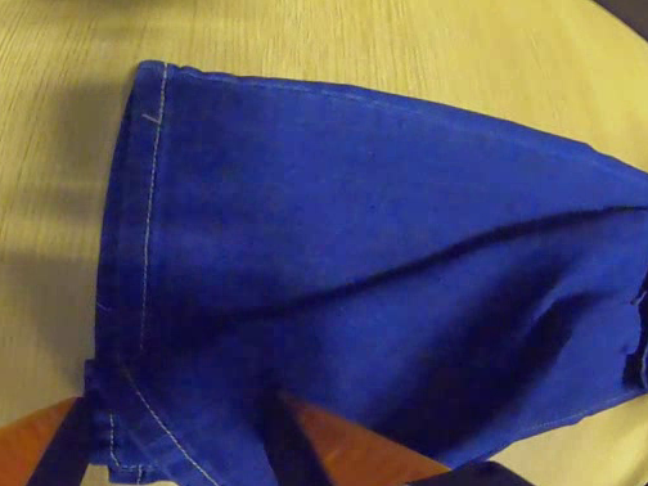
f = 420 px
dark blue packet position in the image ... Not visible.
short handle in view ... N.
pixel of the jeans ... (x=361, y=264)
